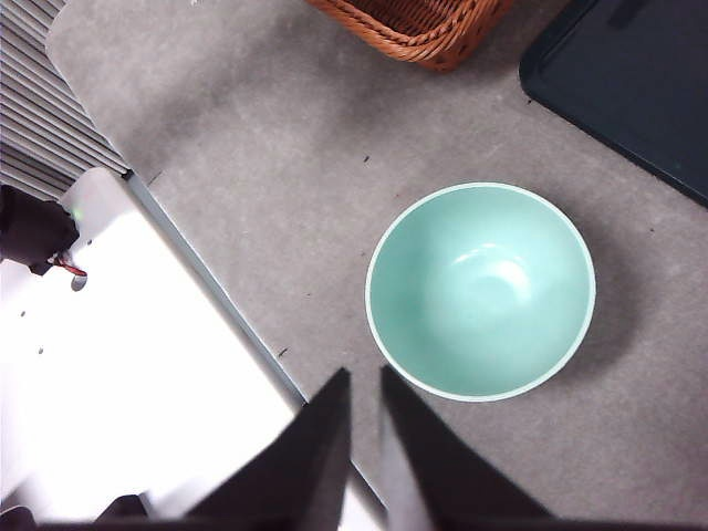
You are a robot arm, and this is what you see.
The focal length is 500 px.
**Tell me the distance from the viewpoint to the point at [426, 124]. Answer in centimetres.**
about 37.0 cm

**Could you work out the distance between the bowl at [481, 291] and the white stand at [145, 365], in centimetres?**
about 26.9 cm

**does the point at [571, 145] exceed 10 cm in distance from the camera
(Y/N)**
Y

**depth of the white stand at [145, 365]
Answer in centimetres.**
about 39.9 cm

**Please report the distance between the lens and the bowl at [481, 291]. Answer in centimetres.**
about 31.7 cm

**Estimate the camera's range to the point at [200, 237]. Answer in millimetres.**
about 419 mm

